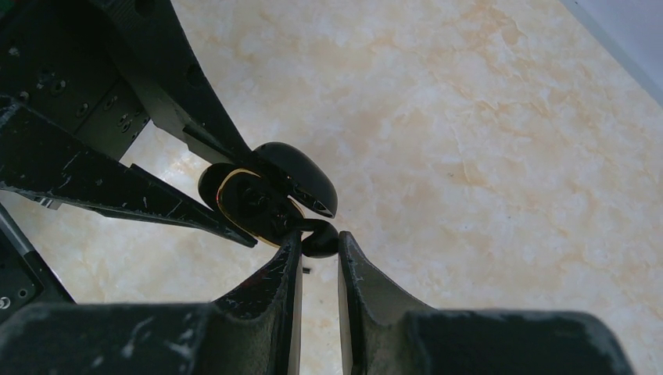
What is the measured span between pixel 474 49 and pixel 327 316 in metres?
0.378

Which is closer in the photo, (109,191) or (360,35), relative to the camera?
(109,191)

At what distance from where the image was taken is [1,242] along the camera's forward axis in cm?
38.9

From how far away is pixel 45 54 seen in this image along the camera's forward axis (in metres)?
0.092

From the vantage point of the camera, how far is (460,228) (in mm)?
405

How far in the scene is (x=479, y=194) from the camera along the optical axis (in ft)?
1.342

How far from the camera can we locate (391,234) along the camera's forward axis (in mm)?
403

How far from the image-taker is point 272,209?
150mm

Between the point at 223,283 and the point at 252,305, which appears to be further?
the point at 223,283

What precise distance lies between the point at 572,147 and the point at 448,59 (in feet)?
0.620

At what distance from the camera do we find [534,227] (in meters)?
0.406

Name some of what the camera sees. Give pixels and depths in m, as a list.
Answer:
- case (241,198): 0.140 m

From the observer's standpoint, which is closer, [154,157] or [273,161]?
[273,161]

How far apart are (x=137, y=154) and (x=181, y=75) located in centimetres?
34.0

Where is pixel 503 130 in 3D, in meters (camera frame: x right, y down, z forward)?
(0.214, -0.073, 0.417)

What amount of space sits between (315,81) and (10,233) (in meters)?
0.407

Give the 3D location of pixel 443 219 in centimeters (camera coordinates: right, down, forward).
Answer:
(13.4, 3.5, 40.6)

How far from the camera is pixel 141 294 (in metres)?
0.392
